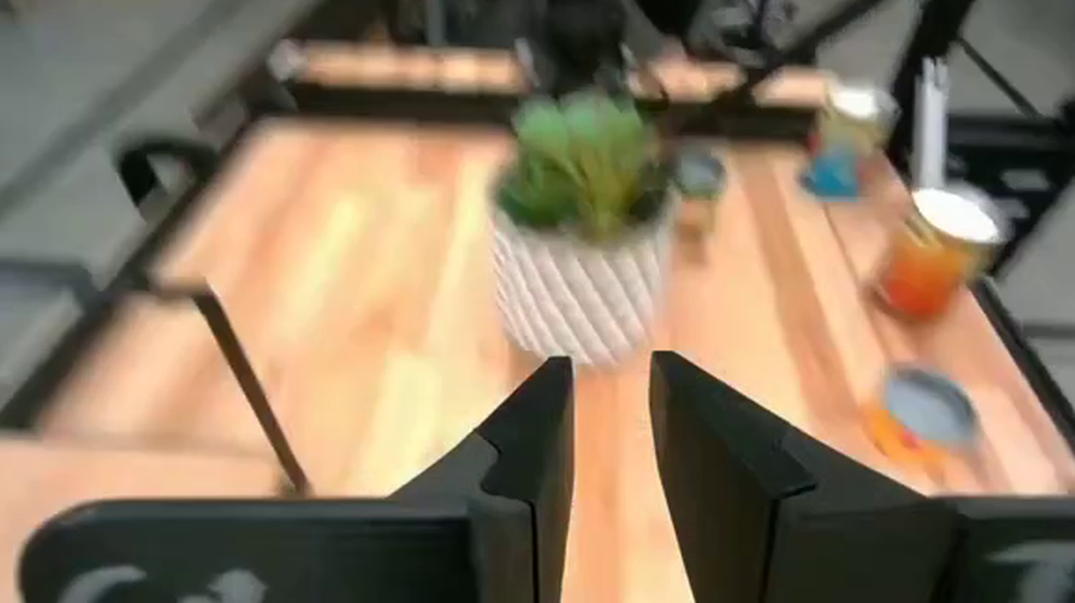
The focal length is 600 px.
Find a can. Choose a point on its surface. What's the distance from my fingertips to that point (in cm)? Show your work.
Where the fingertips would meet: pixel (609, 381), depth ≈ 11.0 cm
Can: pixel (949, 234), depth ≈ 43.7 cm
Forward = object depth - fingertip depth = 43.7 - 11.0 = 32.7 cm
Right of the fingertips ≈ 28.0 cm
Down from the fingertips ≈ -5.0 cm
Total distance = √(forward² + right² + down²) = √(32.7² + 28.0² + (-5.0)²) = 43.3 cm
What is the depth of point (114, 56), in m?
2.49
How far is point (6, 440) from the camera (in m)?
0.35
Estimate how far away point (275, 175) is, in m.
0.62
